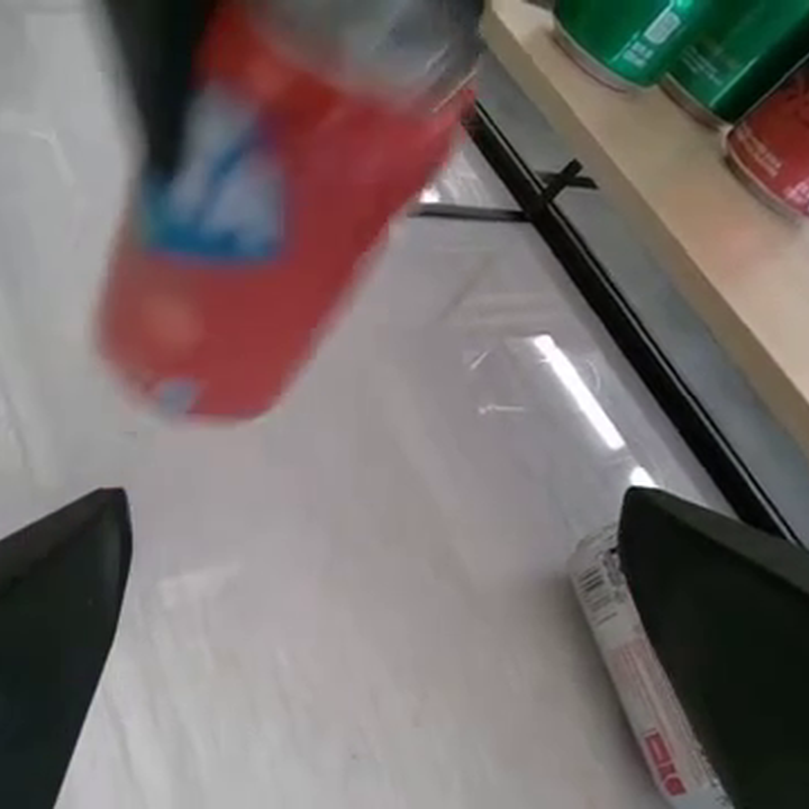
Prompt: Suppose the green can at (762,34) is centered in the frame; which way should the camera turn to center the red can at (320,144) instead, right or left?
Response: left

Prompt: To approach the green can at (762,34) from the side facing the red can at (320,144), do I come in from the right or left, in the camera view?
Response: left

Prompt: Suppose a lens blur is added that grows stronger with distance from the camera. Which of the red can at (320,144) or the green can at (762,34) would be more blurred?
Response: the green can

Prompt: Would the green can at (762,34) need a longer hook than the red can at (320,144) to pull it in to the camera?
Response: yes

